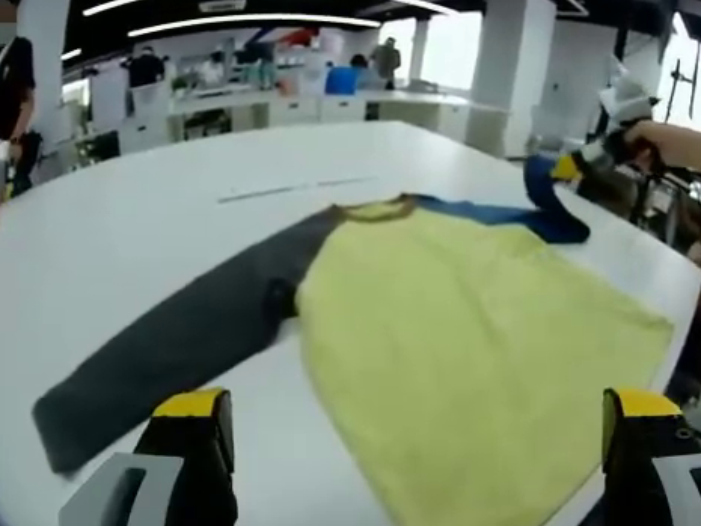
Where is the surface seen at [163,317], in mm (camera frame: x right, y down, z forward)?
(-185, 51, 271)

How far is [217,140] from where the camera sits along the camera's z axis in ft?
2.927

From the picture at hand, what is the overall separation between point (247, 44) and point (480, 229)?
670.0 centimetres

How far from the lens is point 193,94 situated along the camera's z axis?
4178mm

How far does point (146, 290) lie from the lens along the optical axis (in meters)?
0.303

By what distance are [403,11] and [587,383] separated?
7.113m

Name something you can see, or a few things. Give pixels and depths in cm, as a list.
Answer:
- white table (145,204): 49.7 cm
- thin pale strip (296,187): 54.2 cm
- collar (380,210): 45.8 cm

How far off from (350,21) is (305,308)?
23.850ft

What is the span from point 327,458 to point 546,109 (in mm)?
4987

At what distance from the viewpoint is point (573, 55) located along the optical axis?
10.238 feet

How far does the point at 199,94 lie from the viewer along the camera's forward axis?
418.8 centimetres

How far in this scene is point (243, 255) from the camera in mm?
361

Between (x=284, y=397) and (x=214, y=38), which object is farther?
(x=214, y=38)

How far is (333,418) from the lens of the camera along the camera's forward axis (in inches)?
7.79

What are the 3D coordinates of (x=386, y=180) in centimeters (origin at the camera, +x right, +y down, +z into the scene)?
(6.5, -15.6, 58.7)

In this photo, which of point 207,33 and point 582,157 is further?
point 207,33

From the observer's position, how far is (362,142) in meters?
0.859

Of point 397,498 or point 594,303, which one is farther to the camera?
point 594,303
